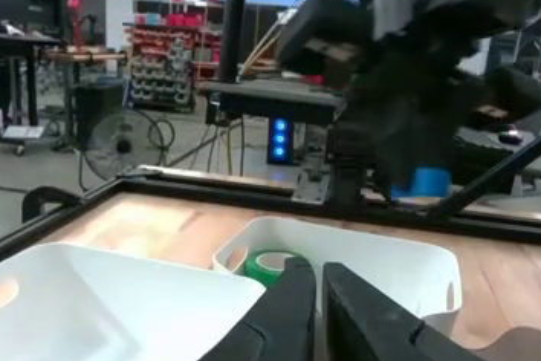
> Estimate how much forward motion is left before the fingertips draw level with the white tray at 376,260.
about 34.0 cm
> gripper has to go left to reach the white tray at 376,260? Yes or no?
no
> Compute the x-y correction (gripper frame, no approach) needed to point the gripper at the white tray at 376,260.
9.0 cm to the right; 17.0 cm down
